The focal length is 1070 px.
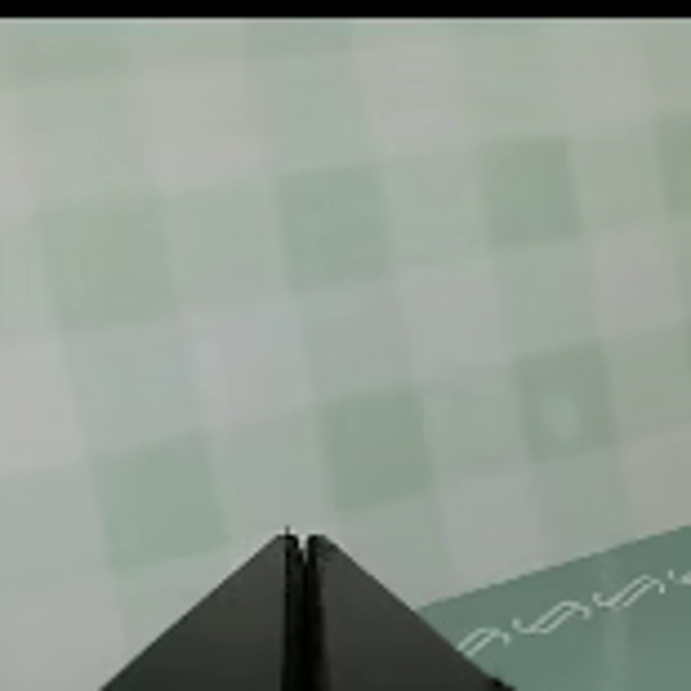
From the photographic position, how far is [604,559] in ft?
1.314

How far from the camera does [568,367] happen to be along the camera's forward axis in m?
0.397

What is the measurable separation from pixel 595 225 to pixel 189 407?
0.167 metres

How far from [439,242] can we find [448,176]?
2.4 centimetres

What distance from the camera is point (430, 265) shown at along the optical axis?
1.239 feet

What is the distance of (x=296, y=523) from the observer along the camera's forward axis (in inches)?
14.08

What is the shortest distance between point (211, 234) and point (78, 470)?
0.087m

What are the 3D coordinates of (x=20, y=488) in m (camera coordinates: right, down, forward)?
(-0.100, 0.044, 0.326)

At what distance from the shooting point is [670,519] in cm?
41.1

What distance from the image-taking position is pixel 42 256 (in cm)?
33.0

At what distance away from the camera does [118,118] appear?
0.339 m

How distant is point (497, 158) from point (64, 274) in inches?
6.21

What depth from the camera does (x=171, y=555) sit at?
1.122 feet

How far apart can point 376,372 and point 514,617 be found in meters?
0.105

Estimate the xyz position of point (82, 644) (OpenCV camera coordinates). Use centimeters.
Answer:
(-8.3, 9.4, 33.1)

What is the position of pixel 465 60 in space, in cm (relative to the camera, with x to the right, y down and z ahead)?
(4.2, -10.0, 38.3)

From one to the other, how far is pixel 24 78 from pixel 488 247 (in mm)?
166

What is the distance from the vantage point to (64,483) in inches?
13.03
